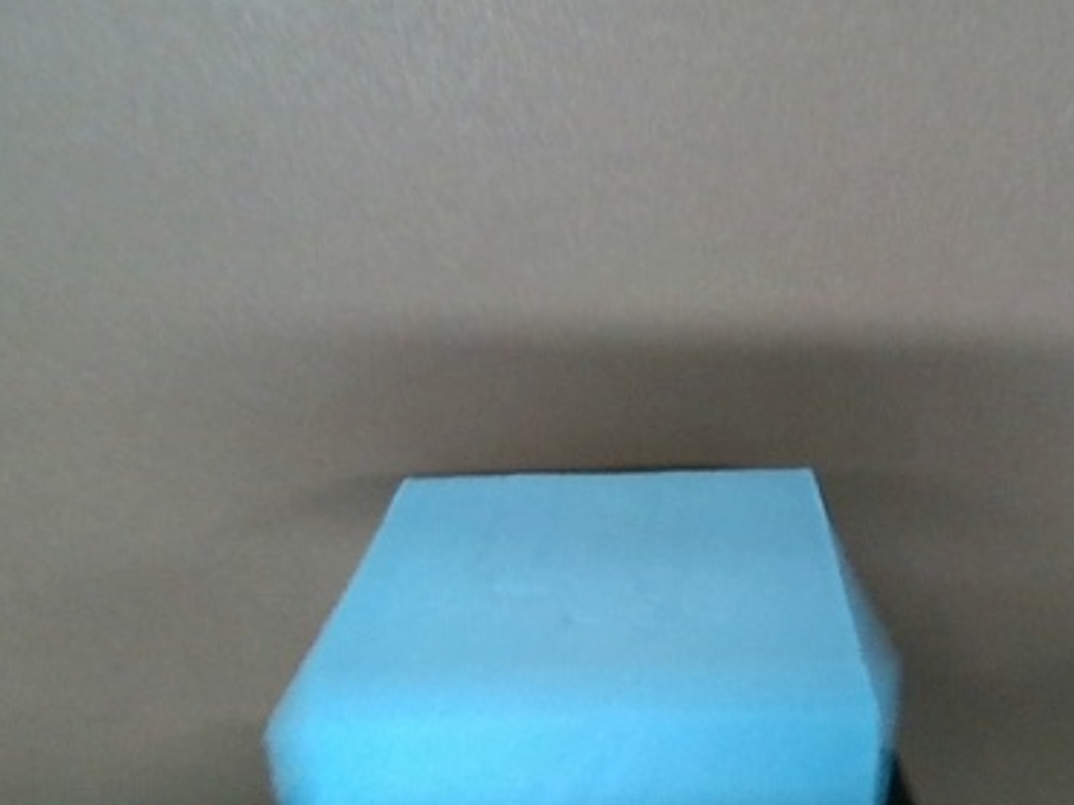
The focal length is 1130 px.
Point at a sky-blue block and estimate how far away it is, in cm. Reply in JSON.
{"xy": [577, 736], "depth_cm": 11.7}
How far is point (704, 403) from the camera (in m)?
0.175
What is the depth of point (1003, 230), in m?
0.174
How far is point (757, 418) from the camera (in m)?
0.176
